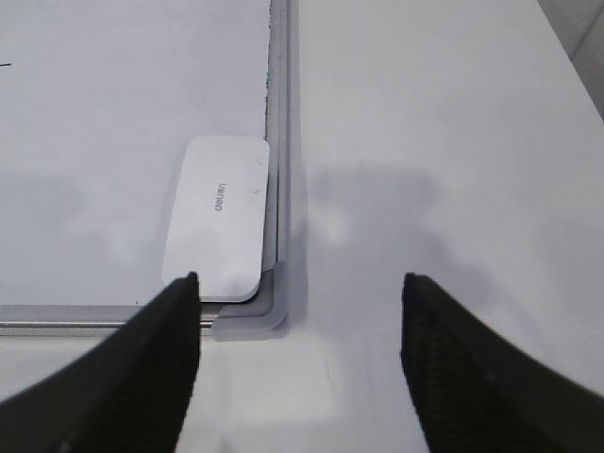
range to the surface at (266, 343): 31.0 centimetres
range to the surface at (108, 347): 8.4 centimetres
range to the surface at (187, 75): 43.2 centimetres
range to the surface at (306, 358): 30.6 centimetres
